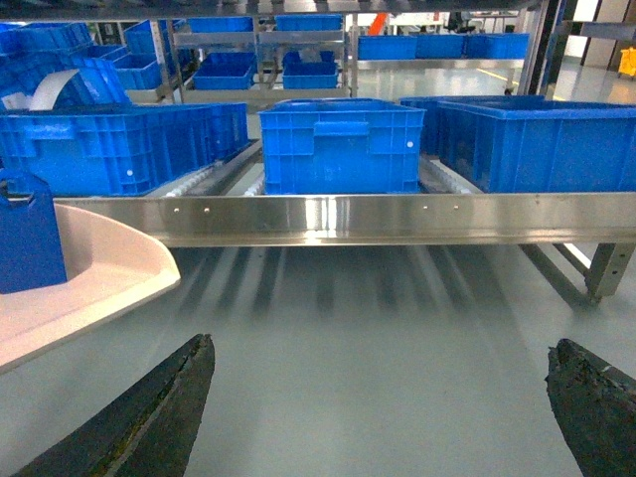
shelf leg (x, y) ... (606, 262)
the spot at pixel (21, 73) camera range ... 109 centimeters
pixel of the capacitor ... capacitor not visible
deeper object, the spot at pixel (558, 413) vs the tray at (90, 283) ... the tray at (90, 283)
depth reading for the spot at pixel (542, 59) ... 129 centimeters
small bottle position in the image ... no small bottle visible
